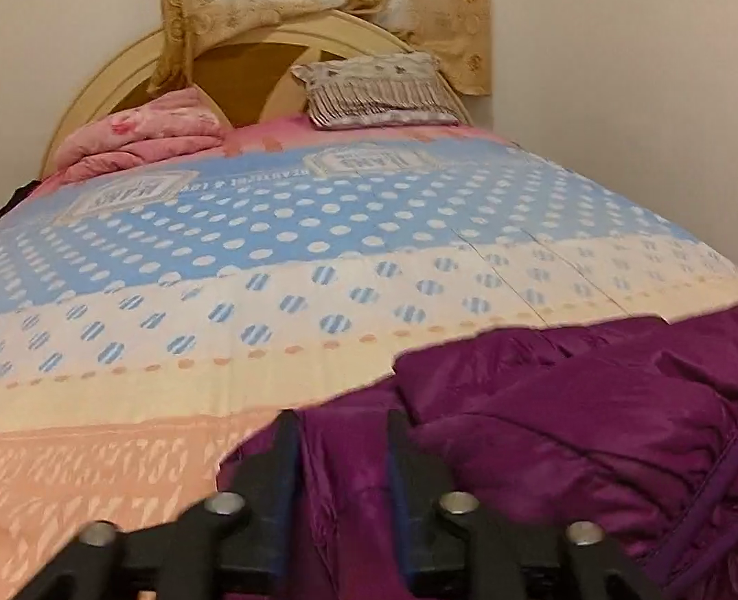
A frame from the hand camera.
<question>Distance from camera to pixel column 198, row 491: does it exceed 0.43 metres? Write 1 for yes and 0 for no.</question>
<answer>0</answer>
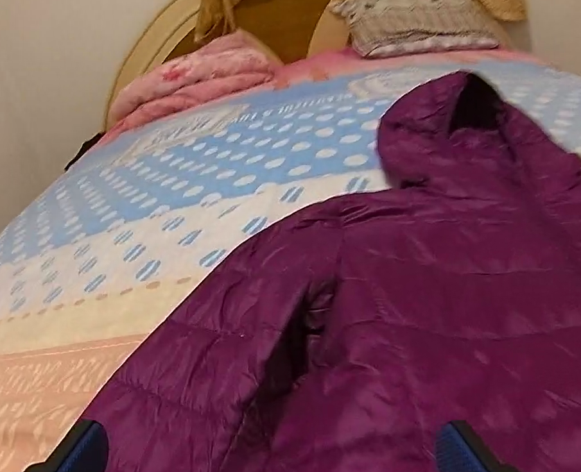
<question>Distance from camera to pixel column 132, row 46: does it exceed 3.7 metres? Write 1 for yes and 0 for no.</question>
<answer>0</answer>
